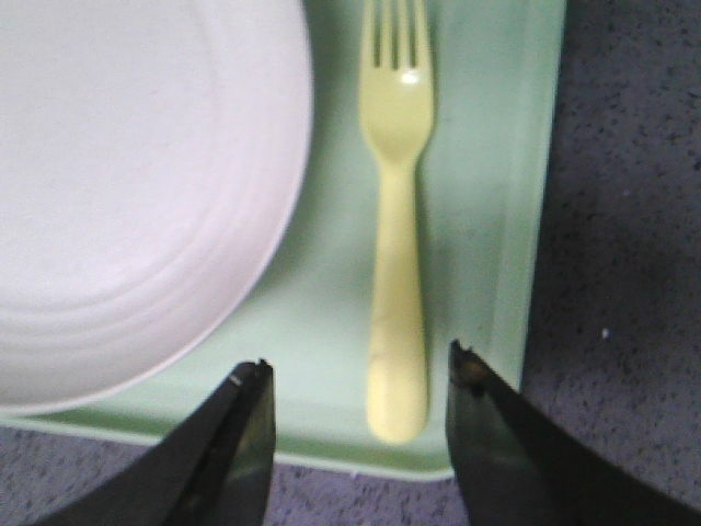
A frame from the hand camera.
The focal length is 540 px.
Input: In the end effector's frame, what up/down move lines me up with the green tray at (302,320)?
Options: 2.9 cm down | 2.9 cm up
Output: 2.9 cm down
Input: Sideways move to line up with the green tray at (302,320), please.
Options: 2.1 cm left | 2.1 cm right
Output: 2.1 cm left
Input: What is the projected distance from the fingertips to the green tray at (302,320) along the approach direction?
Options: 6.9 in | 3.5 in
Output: 3.5 in
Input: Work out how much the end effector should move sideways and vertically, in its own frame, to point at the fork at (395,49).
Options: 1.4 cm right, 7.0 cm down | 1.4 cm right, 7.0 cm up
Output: 1.4 cm right, 7.0 cm up
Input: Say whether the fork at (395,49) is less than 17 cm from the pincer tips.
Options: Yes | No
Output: Yes
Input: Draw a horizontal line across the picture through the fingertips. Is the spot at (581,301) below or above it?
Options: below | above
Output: above
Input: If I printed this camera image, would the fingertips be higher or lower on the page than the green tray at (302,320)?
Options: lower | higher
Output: lower
